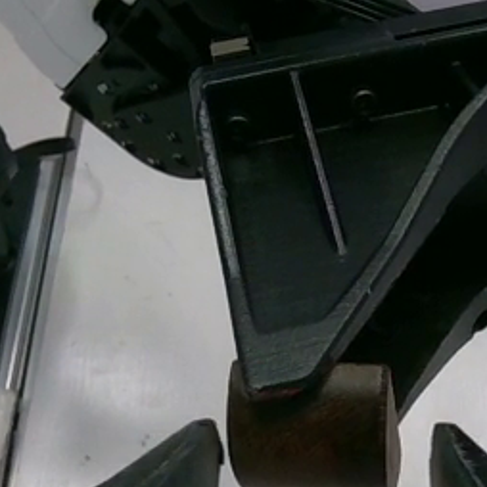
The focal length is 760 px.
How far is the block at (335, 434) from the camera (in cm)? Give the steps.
True size ~ 3.2 cm
Endpoints: (227, 434), (397, 434)
Size in pixels = 397 - 227 = 170 px
Depth = focal length * true size / size in pixels = 760 * 3.2 / 170 = 14.3 cm
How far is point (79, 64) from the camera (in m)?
0.29
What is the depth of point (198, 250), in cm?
60.4
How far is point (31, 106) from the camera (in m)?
0.64
